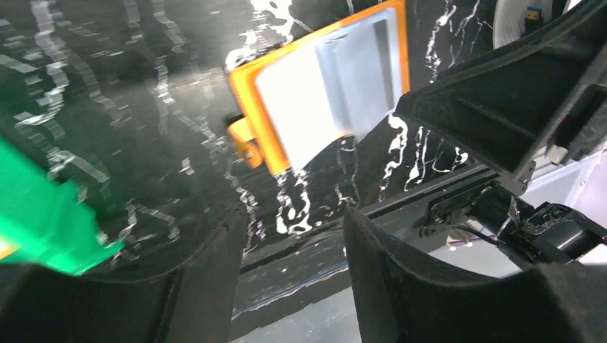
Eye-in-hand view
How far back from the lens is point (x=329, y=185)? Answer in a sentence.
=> Point (x=329, y=185) appears at a camera distance of 342 mm.
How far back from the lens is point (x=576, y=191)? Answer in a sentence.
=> Point (x=576, y=191) appears at a camera distance of 608 mm.
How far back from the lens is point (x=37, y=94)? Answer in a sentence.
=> Point (x=37, y=94) appears at a camera distance of 199 mm.
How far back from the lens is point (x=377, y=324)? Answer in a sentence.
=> Point (x=377, y=324) appears at a camera distance of 86 mm.
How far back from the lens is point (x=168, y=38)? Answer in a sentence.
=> Point (x=168, y=38) appears at a camera distance of 211 mm.
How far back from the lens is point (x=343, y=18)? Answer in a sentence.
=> Point (x=343, y=18) appears at a camera distance of 250 mm.
